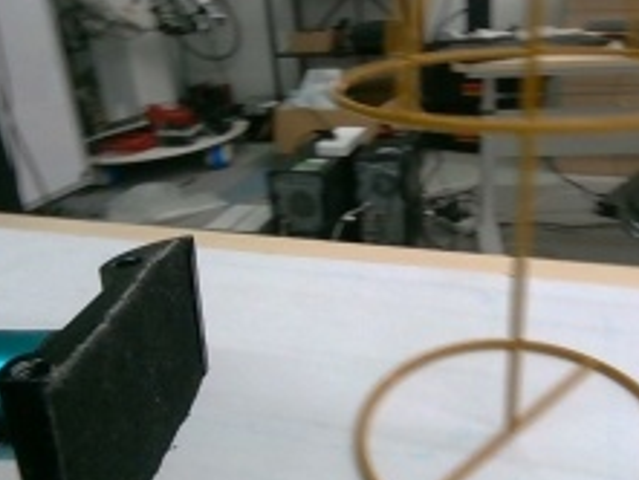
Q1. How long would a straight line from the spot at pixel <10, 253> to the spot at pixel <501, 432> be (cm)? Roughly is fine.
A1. 48 centimetres

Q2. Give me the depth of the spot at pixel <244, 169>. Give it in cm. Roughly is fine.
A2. 305 centimetres

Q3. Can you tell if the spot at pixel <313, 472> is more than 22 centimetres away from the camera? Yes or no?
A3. Yes

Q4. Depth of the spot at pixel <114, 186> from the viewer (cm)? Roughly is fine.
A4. 292 centimetres

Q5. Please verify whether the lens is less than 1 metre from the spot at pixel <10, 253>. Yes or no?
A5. Yes

